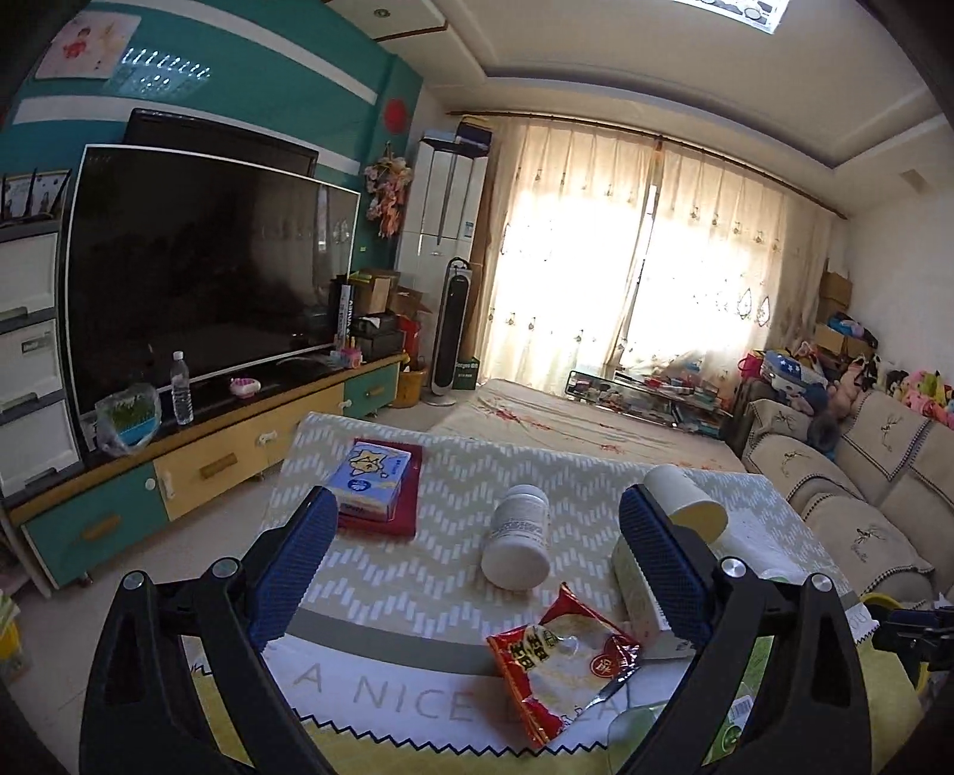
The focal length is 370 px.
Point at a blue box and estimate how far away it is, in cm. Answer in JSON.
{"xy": [371, 480], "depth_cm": 27.8}
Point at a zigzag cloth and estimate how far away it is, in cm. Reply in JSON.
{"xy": [442, 477], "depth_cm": 34.6}
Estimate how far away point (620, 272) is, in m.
2.482
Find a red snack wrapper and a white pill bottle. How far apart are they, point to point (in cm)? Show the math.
Red snack wrapper: pixel (561, 656), depth ≈ 16.9 cm
White pill bottle: pixel (517, 537), depth ≈ 22.6 cm
Offset across the image ≈ 6.3 cm
Depth offset = 22.6 - 16.9 = 5.7 cm
Distance = sqrt(offset across the image^2 + depth offset^2) = sqrt(6.3^2 + 5.7^2) = 8.5 cm
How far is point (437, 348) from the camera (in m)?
2.418
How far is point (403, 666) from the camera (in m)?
0.160
